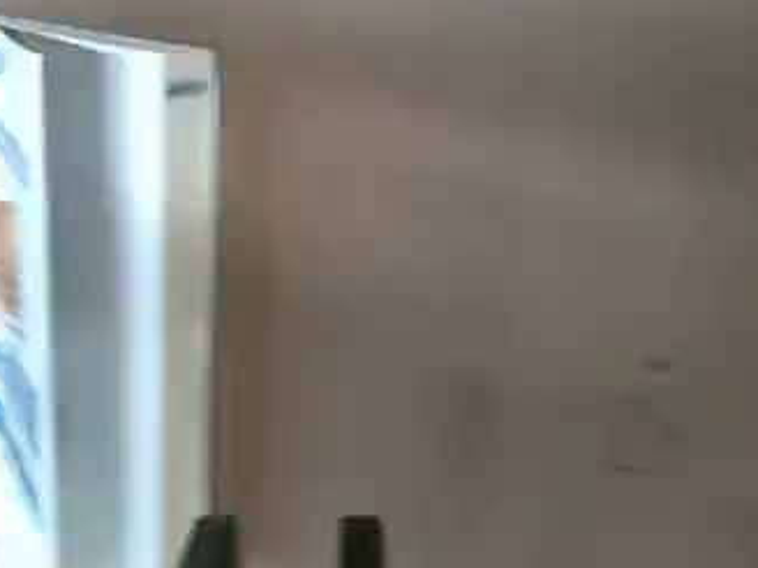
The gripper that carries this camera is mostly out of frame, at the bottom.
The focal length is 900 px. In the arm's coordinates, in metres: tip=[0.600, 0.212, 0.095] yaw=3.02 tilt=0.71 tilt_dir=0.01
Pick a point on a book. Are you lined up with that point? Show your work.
Book: pixel (3, 310)
Where the gripper would land if lowered vertically: (545, 400)
Error right in the picture ~ -0.204 m
Error up in the picture ~ -0.006 m, ignoring height (the point only appears above the landing spot because of the viewpoint)
Picture right, in the arm's axes = (cos(yaw), sin(yaw)) = (cos(3.02), sin(3.02)) = (-0.993, 0.121)
Picture up, in the arm's axes = (-sin(yaw), cos(yaw)) = (-0.121, -0.993)
Move = error right * picture right + error up * picture up = -0.204 * (-0.993, 0.121) + (-0.006) * (-0.121, -0.993) = (0.203, -0.019) m
New position = tip + move = (0.600, 0.212) + (0.203, -0.019) = (0.803, 0.193) m
Length of the move = sqrt(0.203**2 + (-0.019)**2) = 0.204 m
Lined up (within 0.02 m)? 0.204 >= 0.02, so no
